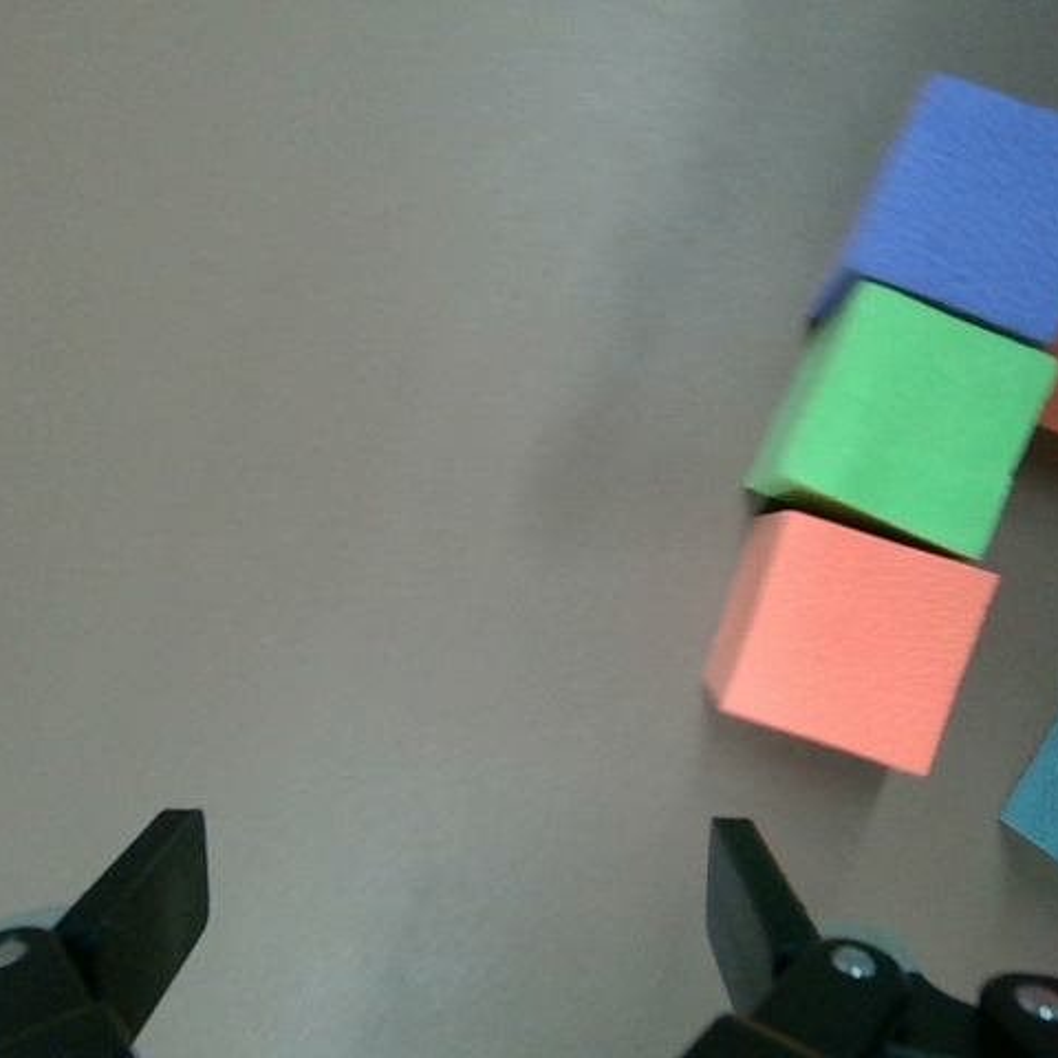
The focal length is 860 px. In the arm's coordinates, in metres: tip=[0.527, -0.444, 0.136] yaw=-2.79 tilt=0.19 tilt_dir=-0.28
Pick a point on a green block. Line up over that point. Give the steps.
Green block: pixel (907, 419)
Spot straight below the gripper: (549, 720)
Gap right in the picture: about 0.108 m
Gap up in the picture: about 0.095 m
Picture right, in the arm's axes = (cos(yaw), sin(yaw)) = (cos(-2.79), sin(-2.79)) = (-0.939, -0.344)
Picture up, in the arm's axes = (-sin(yaw), cos(yaw)) = (0.344, -0.939)
Move = gap right * picture right + gap up * picture up = 0.108 * (-0.939, -0.344) + 0.095 * (0.344, -0.939) = (-0.069, -0.126) m
New position = tip + move = (0.527, -0.444) + (-0.069, -0.126) = (0.458, -0.570) m
Length of the move = sqrt((-0.069)^2 + (-0.126)^2) = 0.144 m
Lined up before the move (within 0.02 m)? 0.144 >= 0.02, so no
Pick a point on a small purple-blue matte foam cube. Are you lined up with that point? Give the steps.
Small purple-blue matte foam cube: pixel (984, 219)
Spot straight below the gripper: (549, 720)
Gap right in the picture: about 0.130 m
Gap up in the picture: about 0.148 m
Picture right, in the arm's axes = (cos(yaw), sin(yaw)) = (cos(-2.79), sin(-2.79)) = (-0.939, -0.344)
Picture up, in the arm's axes = (-sin(yaw), cos(yaw)) = (0.344, -0.939)
Move = gap right * picture right + gap up * picture up = 0.130 * (-0.939, -0.344) + 0.148 * (0.344, -0.939) = (-0.071, -0.184) m
New position = tip + move = (0.527, -0.444) + (-0.071, -0.184) = (0.456, -0.628) m
Length of the move = sqrt((-0.071)^2 + (-0.184)^2) = 0.197 m
Lined up (within 0.02 m)? 0.197 >= 0.02, so no
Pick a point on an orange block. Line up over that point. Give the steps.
Orange block: pixel (847, 633)
Spot straight below the gripper: (549, 720)
Gap right in the picture: about 0.091 m
Gap up in the picture: about 0.036 m
Picture right, in the arm's axes = (cos(yaw), sin(yaw)) = (cos(-2.79), sin(-2.79)) = (-0.939, -0.344)
Picture up, in the arm's axes = (-sin(yaw), cos(yaw)) = (0.344, -0.939)
Move = gap right * picture right + gap up * picture up = 0.091 * (-0.939, -0.344) + 0.036 * (0.344, -0.939) = (-0.073, -0.065) m
New position = tip + move = (0.527, -0.444) + (-0.073, -0.065) = (0.454, -0.509) m
Length of the move = sqrt((-0.073)^2 + (-0.065)^2) = 0.098 m
Lined up before the move (within 0.02 m)? 0.098 >= 0.02, so no
